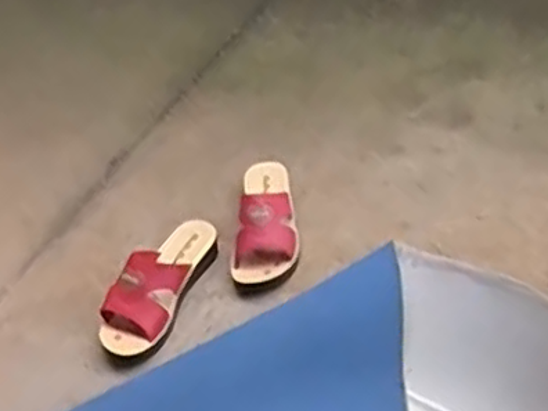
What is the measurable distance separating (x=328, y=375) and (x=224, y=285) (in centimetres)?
23.1

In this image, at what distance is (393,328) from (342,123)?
466 mm

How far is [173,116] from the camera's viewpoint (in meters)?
1.40

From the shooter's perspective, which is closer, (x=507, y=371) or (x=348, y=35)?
(x=507, y=371)

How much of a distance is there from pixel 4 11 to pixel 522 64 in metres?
1.03

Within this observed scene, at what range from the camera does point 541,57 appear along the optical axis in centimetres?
141.9

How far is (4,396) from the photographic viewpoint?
999 millimetres

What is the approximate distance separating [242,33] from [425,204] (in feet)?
1.93

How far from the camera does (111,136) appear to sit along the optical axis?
1364mm

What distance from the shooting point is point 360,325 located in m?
0.93

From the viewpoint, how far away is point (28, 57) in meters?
1.59

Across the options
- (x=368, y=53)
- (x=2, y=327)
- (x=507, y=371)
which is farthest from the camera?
(x=368, y=53)

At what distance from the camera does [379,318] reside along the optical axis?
935 mm

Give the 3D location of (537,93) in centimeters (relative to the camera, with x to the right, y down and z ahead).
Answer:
(42.4, -18.0, 134.7)

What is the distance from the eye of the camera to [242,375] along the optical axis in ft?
2.98

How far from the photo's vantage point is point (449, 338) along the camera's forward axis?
944mm

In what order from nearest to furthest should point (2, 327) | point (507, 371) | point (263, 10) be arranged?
point (507, 371) < point (2, 327) < point (263, 10)

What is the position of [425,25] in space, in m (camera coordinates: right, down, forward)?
(0.274, -0.325, 1.514)

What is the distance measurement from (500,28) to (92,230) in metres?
0.82

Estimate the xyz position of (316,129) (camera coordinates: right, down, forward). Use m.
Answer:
(0.067, -0.121, 1.322)

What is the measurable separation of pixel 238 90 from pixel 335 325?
626mm

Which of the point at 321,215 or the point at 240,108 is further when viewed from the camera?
the point at 240,108

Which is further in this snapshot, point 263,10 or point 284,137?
point 263,10
